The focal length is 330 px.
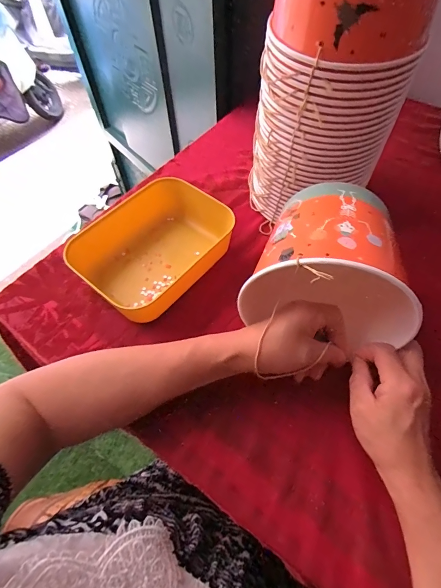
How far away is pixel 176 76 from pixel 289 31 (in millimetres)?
539

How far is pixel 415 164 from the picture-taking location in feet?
1.81

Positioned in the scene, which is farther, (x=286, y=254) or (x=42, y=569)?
(x=286, y=254)

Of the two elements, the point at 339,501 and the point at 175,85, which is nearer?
the point at 339,501

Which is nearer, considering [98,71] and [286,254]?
[286,254]

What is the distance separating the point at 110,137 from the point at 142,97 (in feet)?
1.50

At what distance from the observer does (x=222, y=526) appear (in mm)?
383

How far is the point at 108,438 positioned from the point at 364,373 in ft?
3.30

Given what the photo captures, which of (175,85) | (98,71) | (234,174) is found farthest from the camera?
(98,71)

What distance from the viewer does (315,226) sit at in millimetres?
297

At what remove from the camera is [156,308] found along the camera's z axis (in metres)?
0.38

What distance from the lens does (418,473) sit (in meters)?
0.26

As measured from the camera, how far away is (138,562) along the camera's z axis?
237 mm

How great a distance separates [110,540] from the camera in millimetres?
241

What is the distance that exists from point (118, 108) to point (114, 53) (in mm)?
252

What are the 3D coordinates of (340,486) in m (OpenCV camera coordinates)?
(0.115, 0.183, 0.306)

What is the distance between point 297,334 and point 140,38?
804 mm

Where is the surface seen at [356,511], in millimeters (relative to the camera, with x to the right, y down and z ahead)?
(125, 199, 295)

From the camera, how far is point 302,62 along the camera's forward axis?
0.30 meters

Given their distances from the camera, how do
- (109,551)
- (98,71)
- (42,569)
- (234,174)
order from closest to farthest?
(42,569)
(109,551)
(234,174)
(98,71)

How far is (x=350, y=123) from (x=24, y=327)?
1.467 feet

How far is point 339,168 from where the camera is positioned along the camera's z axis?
15.73 inches

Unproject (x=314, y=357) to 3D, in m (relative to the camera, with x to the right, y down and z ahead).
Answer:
(0.092, 0.062, 0.314)
